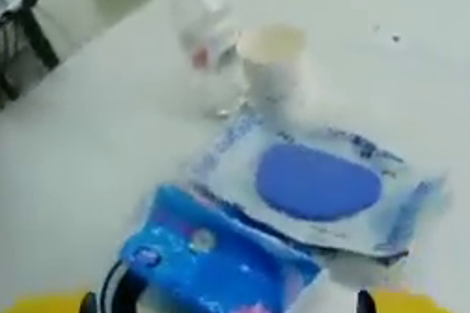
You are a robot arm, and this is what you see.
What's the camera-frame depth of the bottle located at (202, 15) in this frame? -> It's about 35.5 cm away.
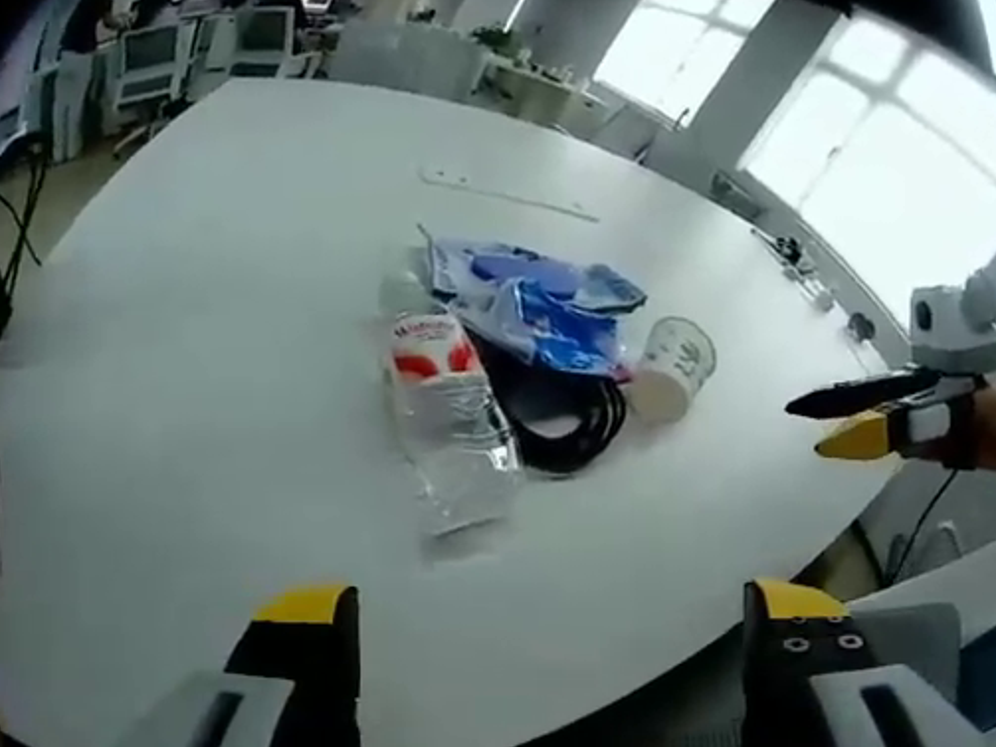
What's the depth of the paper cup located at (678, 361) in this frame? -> It's about 33.0 cm away.
